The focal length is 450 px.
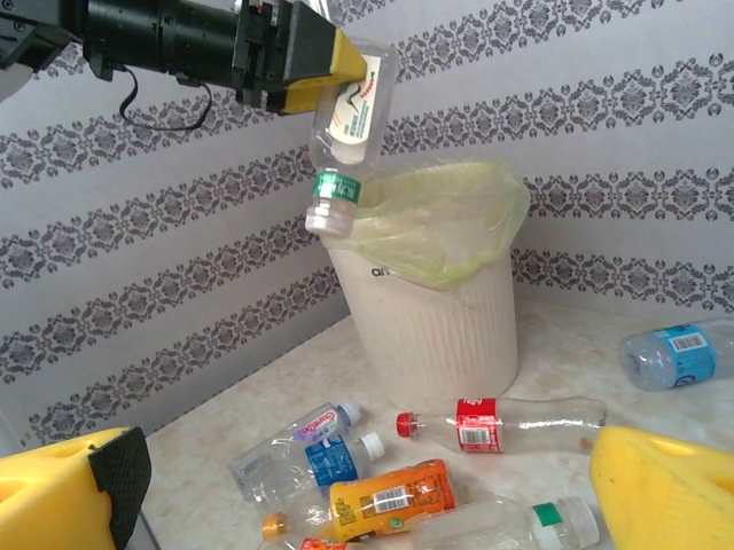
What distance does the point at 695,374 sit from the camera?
53.5 cm

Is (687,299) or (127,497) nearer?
(127,497)

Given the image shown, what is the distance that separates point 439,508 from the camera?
17.29 inches

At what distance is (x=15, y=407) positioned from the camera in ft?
2.27

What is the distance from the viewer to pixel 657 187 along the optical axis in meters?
0.62

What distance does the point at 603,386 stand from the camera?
59.5 cm

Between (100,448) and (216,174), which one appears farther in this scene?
(216,174)

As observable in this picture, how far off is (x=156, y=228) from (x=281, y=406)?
0.38 metres

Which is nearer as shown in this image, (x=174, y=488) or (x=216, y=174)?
(x=174, y=488)

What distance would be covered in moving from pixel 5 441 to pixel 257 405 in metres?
0.40

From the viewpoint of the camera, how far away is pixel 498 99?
74.0cm

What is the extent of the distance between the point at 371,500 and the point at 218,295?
0.55 m

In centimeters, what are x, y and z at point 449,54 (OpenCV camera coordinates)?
(14.1, -38.9, 77.3)

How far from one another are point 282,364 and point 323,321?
7.72 inches

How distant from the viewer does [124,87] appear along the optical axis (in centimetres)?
72.8

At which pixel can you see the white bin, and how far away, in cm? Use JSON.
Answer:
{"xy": [442, 328], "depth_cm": 54.8}

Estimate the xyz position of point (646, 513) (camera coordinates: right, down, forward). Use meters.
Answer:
(0.048, 0.040, 0.077)

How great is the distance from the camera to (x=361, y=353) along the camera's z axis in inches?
32.98
